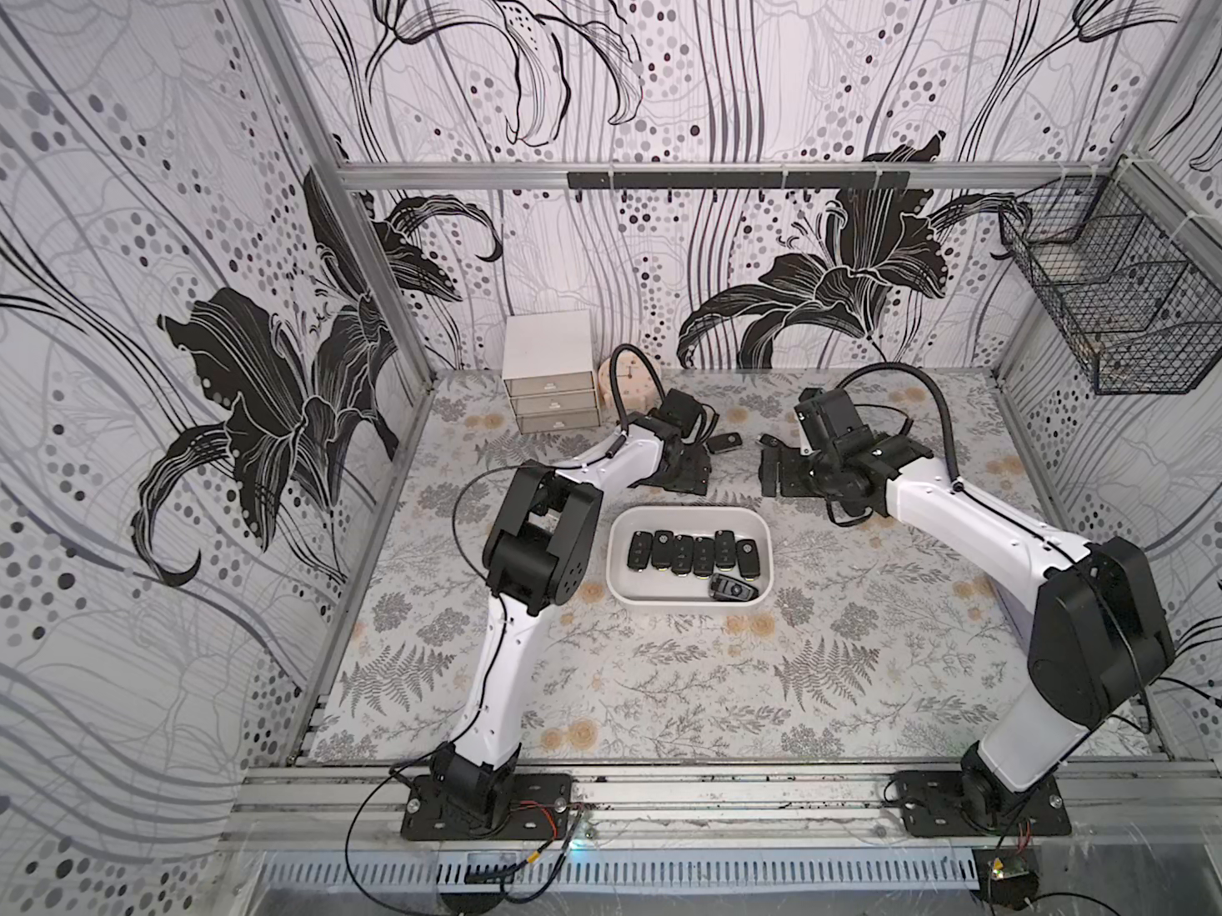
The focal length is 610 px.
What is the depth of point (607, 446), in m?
0.711
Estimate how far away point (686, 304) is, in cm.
115.7
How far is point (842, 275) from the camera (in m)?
1.108
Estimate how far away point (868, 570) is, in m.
0.960
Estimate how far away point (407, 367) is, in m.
1.208
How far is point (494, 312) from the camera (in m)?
1.160
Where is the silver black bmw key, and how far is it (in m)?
(722, 585), 0.926 m
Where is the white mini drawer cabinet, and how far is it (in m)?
(547, 357), 1.053 m
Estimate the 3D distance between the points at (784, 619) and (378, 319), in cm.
87.8
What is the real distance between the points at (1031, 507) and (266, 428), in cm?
116.4
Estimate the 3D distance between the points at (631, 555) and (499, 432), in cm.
37.8
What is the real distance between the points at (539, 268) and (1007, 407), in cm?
95.3
